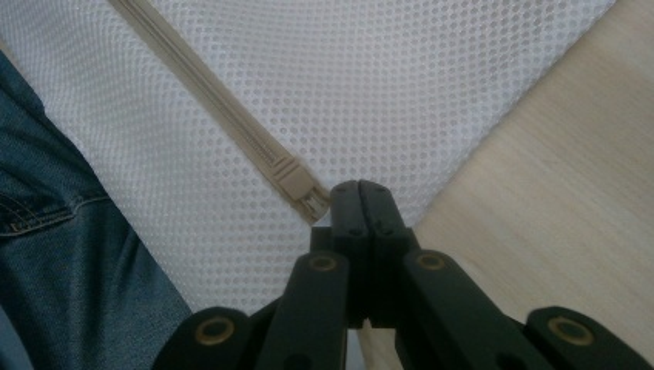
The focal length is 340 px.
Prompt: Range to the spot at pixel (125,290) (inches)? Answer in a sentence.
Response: The z-distance from the camera to the spot at pixel (125,290) is 7.7 inches.

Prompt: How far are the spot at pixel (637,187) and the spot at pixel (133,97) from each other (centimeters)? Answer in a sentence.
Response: Measured in 3D, the distance from the spot at pixel (637,187) to the spot at pixel (133,97) is 20.6 centimeters.

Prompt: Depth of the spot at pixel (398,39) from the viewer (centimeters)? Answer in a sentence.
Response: Looking through the camera, the spot at pixel (398,39) is about 13.6 centimeters away.

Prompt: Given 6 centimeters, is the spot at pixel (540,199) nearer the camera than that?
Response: Nope

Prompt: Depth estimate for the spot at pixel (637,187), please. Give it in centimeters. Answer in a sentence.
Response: From where the picture was taken, the spot at pixel (637,187) is about 12.5 centimeters away.

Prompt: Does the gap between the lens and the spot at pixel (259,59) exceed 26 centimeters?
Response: Nope

